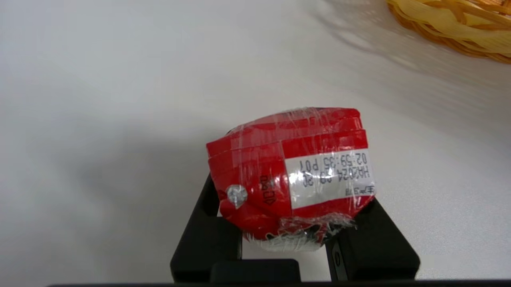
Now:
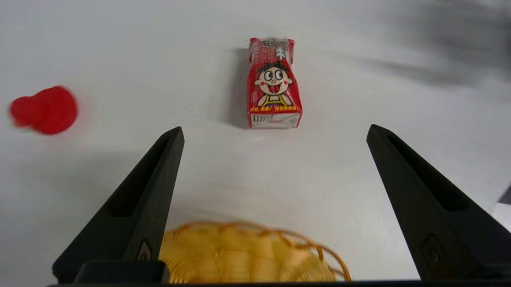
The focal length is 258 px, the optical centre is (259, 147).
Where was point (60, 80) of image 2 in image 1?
out of view
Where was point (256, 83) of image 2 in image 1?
out of view
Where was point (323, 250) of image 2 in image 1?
out of view
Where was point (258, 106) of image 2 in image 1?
out of view
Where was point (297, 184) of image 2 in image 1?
out of view
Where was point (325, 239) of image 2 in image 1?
out of view
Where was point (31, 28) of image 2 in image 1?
out of view
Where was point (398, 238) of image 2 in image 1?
out of view
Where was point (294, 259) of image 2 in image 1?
out of view
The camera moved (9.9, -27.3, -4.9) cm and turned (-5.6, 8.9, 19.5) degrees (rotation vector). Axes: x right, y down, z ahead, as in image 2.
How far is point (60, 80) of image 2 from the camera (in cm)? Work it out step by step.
Same point in image 1: out of view, so can't triangulate
Estimated depth ~ 28.1 cm
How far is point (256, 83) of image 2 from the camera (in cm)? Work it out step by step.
Same point in image 1: out of view, so can't triangulate
Estimated depth ~ 23.2 cm
